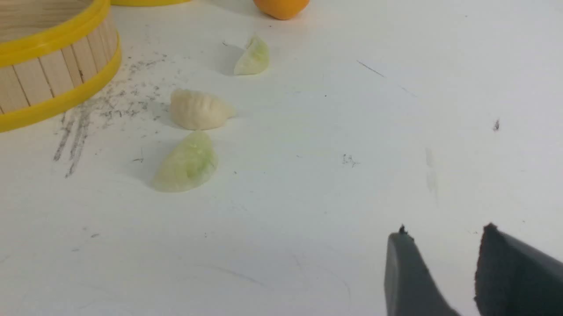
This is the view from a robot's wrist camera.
<question>Would you say pixel (297, 268) or pixel (312, 88) is farther from the camera?
A) pixel (297, 268) B) pixel (312, 88)</question>
<answer>B</answer>
<question>In the actual world, pixel (297, 268) is how far from pixel (89, 289)?
A) 11.9 centimeters B) 5.1 centimeters C) 7.8 centimeters D) 18.1 centimeters</question>
<answer>A</answer>
<question>Need the farther of pixel (89, 289) and pixel (274, 141) from the camera.
A) pixel (89, 289) B) pixel (274, 141)</question>
<answer>B</answer>
